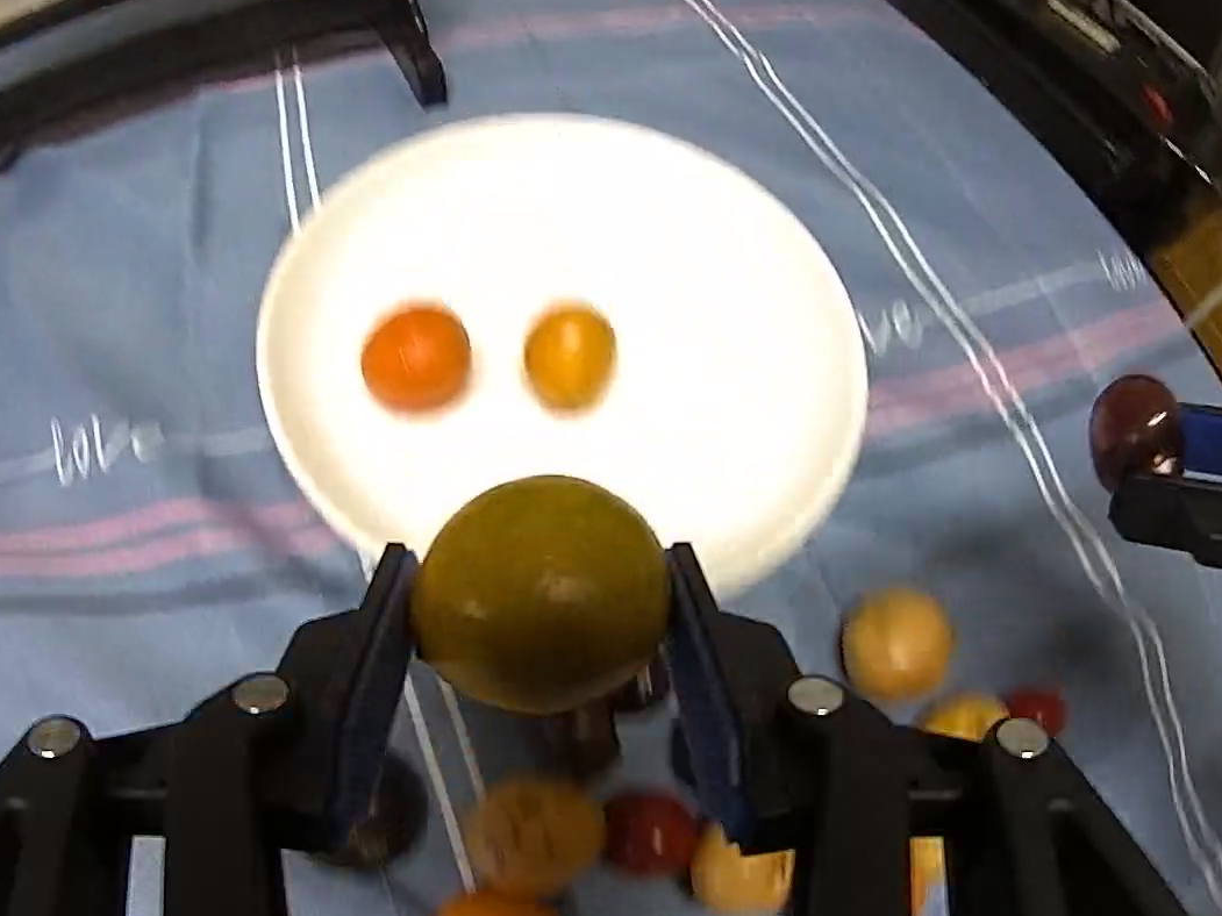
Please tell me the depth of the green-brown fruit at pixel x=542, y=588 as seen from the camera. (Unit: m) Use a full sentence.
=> From where the picture was taken, the green-brown fruit at pixel x=542, y=588 is about 0.099 m away.
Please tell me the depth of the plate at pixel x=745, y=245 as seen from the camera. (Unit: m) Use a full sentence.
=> From where the picture was taken, the plate at pixel x=745, y=245 is about 0.339 m away.
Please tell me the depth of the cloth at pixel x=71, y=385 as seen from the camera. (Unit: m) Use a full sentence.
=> From where the picture was taken, the cloth at pixel x=71, y=385 is about 0.287 m away.
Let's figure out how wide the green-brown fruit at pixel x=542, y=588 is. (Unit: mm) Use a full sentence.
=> The true width of the green-brown fruit at pixel x=542, y=588 is 39 mm.
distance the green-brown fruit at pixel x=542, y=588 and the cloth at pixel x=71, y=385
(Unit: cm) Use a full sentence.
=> As the crow flies, the green-brown fruit at pixel x=542, y=588 to the cloth at pixel x=71, y=385 is 29.0 cm.
